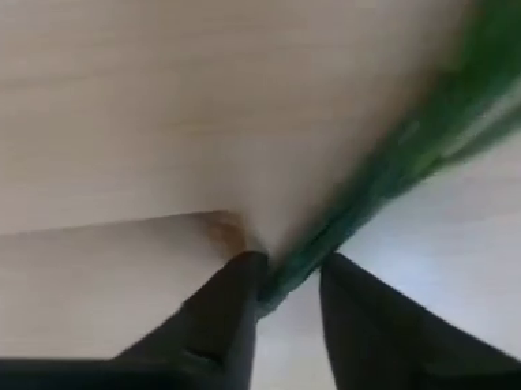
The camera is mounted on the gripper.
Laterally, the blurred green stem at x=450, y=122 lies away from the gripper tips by 29 mm right.
